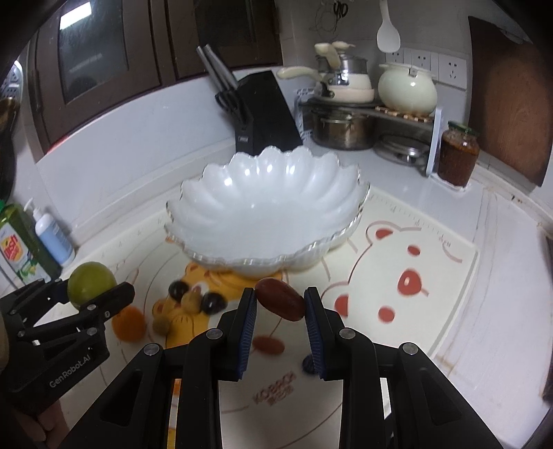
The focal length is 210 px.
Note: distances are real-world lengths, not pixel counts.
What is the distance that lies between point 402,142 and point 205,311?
21.71 inches

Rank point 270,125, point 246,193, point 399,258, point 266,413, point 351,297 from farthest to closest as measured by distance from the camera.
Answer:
1. point 270,125
2. point 246,193
3. point 399,258
4. point 351,297
5. point 266,413

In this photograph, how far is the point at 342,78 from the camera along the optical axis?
1.347ft

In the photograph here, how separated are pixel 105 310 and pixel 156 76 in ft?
1.84

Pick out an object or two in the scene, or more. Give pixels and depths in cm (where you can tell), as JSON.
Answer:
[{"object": "blue pump bottle", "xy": [54, 235]}, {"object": "orange fruit", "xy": [130, 323], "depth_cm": 18.2}, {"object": "metal rack", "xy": [404, 117], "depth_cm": 35.6}, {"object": "green bottle", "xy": [17, 249]}, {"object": "scalloped white bowl", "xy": [263, 211], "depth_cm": 34.5}, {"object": "brown cutting board", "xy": [512, 97]}]

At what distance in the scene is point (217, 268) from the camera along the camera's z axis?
0.21m

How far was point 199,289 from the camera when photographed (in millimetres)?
250

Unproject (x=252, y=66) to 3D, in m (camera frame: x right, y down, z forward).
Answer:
(-0.084, -0.528, 0.496)

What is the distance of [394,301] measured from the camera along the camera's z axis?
0.21 metres

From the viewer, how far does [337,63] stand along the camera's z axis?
364 mm

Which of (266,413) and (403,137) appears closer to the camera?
(266,413)

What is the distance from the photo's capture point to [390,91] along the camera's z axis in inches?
14.45

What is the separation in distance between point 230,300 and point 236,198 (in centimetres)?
20.1

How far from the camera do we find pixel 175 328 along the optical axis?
0.21 meters

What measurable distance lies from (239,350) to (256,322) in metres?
0.15

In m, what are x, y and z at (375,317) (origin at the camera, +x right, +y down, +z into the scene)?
(0.101, 0.084, 0.198)

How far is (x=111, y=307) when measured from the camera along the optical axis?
109 millimetres
